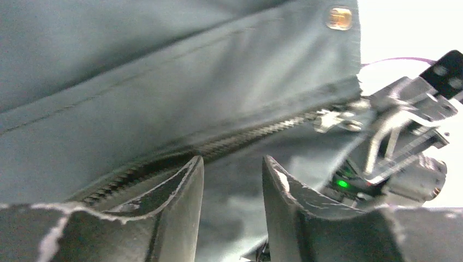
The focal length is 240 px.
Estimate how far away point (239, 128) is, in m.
0.136
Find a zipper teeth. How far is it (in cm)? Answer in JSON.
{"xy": [245, 136], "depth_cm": 14.2}
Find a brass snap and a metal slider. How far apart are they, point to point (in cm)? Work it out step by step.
Brass snap: at (339, 17), depth ≈ 12.1 cm
Metal slider: at (333, 120), depth ≈ 15.4 cm
Difference across the image ≈ 5.2 cm
Depth difference = 15.4 - 12.1 = 3.3 cm
Total distance = sqrt(difference across the image^2 + depth difference^2) = sqrt(5.2^2 + 3.3^2) = 6.2 cm
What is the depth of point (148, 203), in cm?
7.8
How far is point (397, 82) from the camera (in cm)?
23.3
